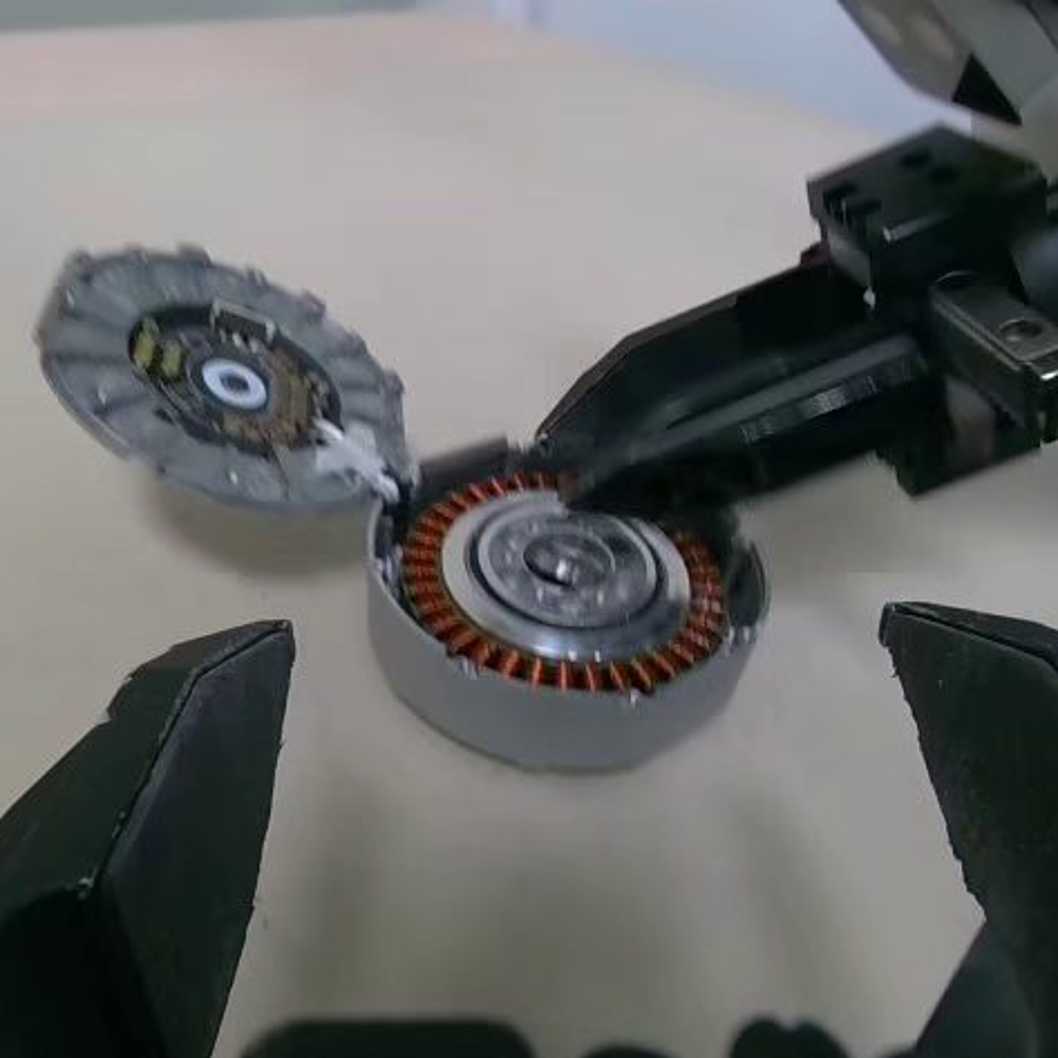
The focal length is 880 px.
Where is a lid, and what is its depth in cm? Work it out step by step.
Location: (211, 374)
Edge pixels: (45, 309), (409, 454)
Size in the image = √((409 - 45)² + (454 - 309)²) = 392 px
Actual size ≈ 8.5 cm
Distance = focal length × actual size / size in the image = 880 × 8.5 / 392 = 19.1 cm
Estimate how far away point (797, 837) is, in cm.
17.8
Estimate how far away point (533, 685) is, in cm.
16.5
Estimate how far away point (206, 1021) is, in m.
0.072
